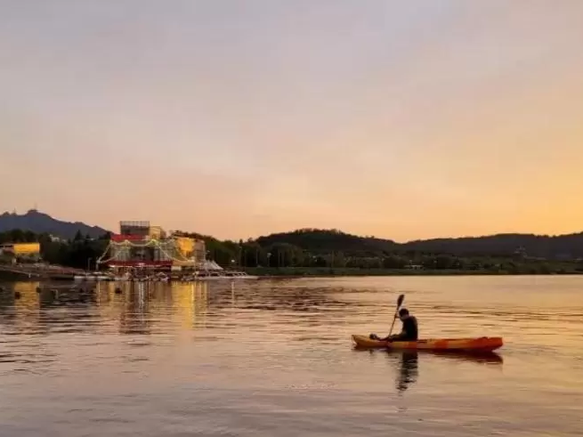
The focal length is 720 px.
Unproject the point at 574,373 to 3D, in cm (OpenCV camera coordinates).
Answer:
(1065, 584, 2705)

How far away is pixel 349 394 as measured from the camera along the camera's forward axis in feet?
74.2

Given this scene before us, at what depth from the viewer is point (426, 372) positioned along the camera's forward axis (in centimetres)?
2742

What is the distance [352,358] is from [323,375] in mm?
4803

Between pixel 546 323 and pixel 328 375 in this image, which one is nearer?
pixel 328 375

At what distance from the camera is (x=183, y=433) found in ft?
57.3

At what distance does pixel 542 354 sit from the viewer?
32.6m

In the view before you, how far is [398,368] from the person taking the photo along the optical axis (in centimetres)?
2817

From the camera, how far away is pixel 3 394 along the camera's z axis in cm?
2202

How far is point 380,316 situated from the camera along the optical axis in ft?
196

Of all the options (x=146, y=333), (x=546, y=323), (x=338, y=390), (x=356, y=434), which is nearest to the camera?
(x=356, y=434)

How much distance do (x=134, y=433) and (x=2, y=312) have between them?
50102 mm

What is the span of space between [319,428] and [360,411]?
2.41 m

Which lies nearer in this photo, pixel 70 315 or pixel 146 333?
pixel 146 333

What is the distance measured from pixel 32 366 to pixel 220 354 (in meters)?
8.09

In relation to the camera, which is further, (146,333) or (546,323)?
(546,323)

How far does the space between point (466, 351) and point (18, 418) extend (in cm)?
2029

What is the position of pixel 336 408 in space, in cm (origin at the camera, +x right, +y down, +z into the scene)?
(127, 540, 2047)

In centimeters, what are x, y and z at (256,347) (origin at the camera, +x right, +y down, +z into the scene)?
(-168, 627, 3487)

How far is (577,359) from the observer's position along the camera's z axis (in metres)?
30.9

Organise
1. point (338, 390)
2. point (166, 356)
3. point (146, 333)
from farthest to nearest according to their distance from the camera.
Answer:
point (146, 333), point (166, 356), point (338, 390)

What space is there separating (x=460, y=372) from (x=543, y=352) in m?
8.07

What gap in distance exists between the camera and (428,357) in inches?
1234
